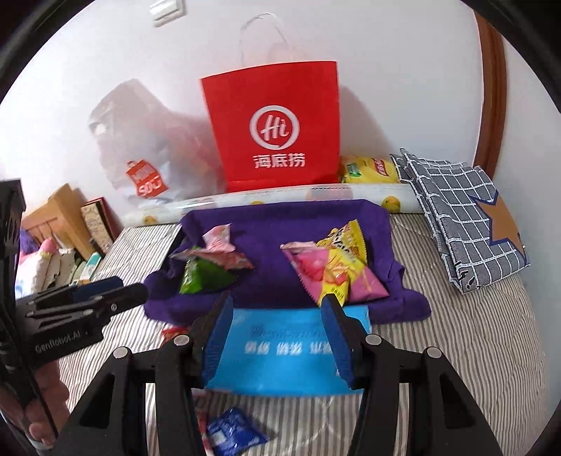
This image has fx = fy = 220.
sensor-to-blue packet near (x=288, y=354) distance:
16.8 centimeters
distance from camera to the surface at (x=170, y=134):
33.8 centimeters
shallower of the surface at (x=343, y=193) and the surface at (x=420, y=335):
the surface at (x=420, y=335)
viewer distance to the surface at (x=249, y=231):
37.6 centimeters
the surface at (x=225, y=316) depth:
10.5 centimeters
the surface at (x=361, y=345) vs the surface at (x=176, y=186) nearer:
the surface at (x=361, y=345)
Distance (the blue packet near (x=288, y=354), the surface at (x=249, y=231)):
24.5 centimeters
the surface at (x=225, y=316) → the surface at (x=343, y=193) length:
31.9 centimeters
